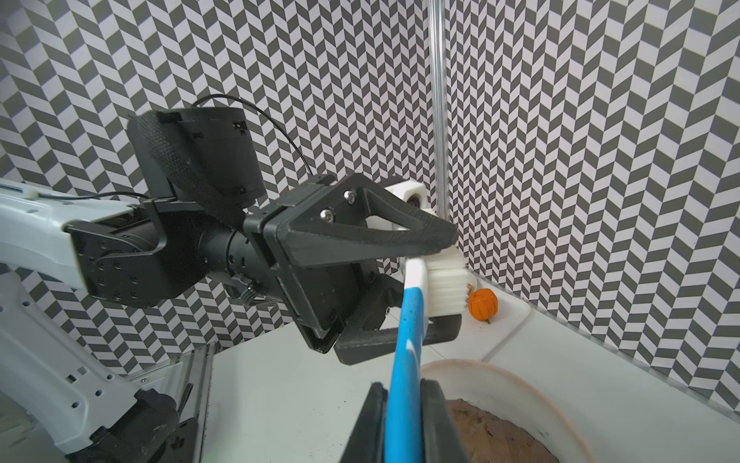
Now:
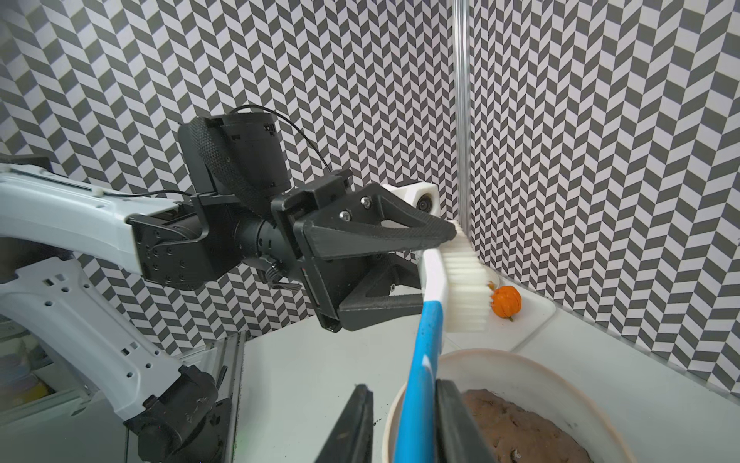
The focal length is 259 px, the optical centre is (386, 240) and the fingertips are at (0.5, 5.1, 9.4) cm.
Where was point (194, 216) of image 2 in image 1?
[149, 223]
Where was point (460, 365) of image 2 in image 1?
[438, 375]
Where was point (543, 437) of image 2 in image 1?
[516, 447]
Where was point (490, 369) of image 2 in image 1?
[466, 379]
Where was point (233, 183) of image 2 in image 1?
[195, 189]
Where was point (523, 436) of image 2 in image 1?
[497, 446]
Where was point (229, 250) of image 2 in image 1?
[192, 264]
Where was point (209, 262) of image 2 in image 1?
[166, 279]
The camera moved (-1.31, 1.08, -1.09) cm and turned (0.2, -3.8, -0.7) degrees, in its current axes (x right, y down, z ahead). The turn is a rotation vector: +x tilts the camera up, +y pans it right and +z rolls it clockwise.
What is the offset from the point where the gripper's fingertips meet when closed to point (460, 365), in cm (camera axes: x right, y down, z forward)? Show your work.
Same point in image 1: (438, 375)
Lens distortion: small
With the camera's turn undone = (438, 375) rotated by (-0.2, 3.8, 0.7) degrees = (455, 379)
Parallax in y = 379 − 365 = 14 px
Pixels from centre = 379 − 240 = 139 px
Depth = (focal length × move down − pixels from centre × move ahead) ÷ parallax = (259 × 1.08 − 139 × (-1.09)) ÷ 14 = (279.72 − (-151.51)) ÷ 14 = 431.23 ÷ 14 = 30.8 cm
Right of the camera ≈ 8.8 cm
Down from the camera ≈ 13.9 cm
From the fingertips = (right, down, depth) − fingertips = (8.8, 13.9, 30.8) − (0.5, 5.1, 9.4) = (8.3, 8.8, 21.4) cm
Would closing now pinch that exact spot? no
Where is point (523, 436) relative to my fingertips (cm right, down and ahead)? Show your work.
Same point in image 1: (497, 446)
Lens distortion: small
With the camera's turn undone = (497, 446) rotated by (-0.2, 3.8, 0.7) degrees = (516, 455)
Parallax in y = 455 − 436 = 19 px
Pixels from centre = 455 − 240 = 215 px
Depth = (focal length × move down − pixels from centre × move ahead) ÷ parallax = (259 × 1.08 − 215 × (-1.09)) ÷ 19 = (279.72 − (-234.35)) ÷ 19 = 514.07 ÷ 19 = 27.1 cm
Right of the camera ≈ 14.3 cm
Down from the camera ≈ 19.1 cm
From the fingertips = (right, down, depth) − fingertips = (14.3, 19.1, 27.1) − (0.5, 5.1, 9.4) = (13.8, 14.0, 17.7) cm
Would closing now pinch that exact spot? no
